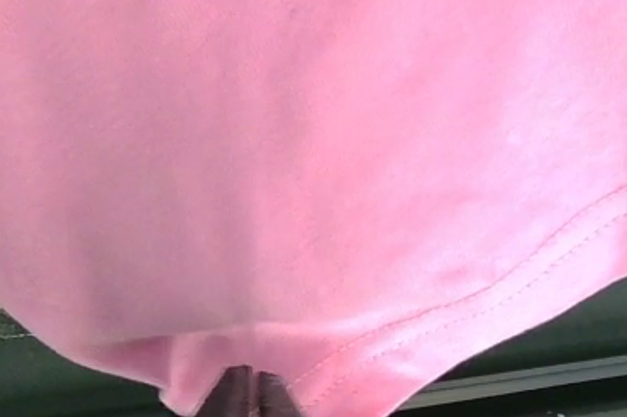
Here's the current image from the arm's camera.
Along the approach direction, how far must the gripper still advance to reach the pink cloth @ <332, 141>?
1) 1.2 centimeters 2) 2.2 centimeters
2
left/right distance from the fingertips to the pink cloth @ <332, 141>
1.5 centimeters right
